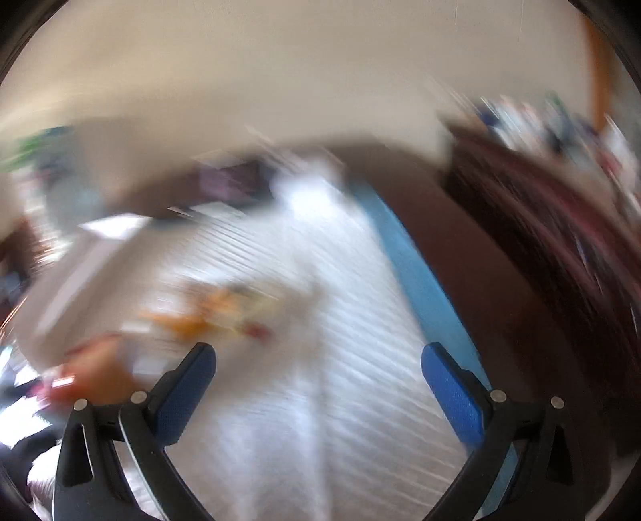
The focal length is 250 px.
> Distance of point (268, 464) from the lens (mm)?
109 millimetres from the camera.
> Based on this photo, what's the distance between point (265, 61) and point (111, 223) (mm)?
They're about 560 millimetres apart.
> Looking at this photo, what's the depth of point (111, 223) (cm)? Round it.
34 centimetres, roughly.
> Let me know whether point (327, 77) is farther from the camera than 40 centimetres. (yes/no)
yes
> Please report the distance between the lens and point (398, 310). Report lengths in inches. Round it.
The camera is 7 inches from point (398, 310).
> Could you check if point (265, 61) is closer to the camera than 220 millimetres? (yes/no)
no
